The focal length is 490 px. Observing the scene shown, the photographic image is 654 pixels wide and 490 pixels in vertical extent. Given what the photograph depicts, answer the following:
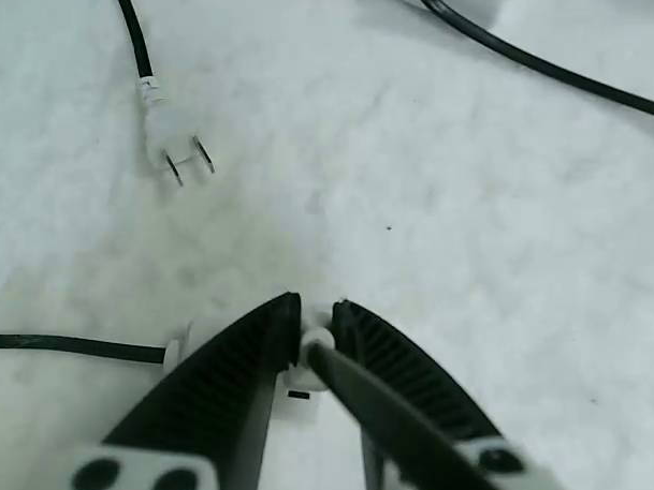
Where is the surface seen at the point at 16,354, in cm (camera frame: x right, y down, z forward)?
(-12.3, 4.3, 19.3)

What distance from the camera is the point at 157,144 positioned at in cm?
18.9

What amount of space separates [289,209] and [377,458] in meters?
0.122

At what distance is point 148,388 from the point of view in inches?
7.22

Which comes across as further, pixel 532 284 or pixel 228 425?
pixel 532 284

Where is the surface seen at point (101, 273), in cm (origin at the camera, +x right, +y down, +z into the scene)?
(-9.1, 1.2, 19.8)

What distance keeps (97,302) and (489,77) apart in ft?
0.589

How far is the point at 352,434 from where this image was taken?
0.173 meters

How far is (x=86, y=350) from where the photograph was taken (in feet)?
0.596

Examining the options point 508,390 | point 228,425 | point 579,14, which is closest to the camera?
point 228,425

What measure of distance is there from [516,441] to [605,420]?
0.030m

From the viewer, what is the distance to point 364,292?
18.2 centimetres

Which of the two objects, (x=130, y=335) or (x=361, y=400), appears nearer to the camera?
(x=361, y=400)

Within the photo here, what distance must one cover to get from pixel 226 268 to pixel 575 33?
16.6cm

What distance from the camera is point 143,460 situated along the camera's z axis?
0.076 m

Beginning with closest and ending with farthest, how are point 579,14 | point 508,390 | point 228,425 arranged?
point 228,425 < point 508,390 < point 579,14

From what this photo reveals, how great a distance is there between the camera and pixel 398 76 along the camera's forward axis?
0.649 ft

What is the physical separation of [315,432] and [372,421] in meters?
0.096

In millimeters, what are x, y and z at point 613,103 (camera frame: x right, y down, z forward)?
(109, -54, 186)

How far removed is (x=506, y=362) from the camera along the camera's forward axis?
0.562 feet

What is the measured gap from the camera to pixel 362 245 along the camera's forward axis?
0.185 meters

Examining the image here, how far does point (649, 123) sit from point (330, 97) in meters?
0.121

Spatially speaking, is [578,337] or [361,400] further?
[578,337]
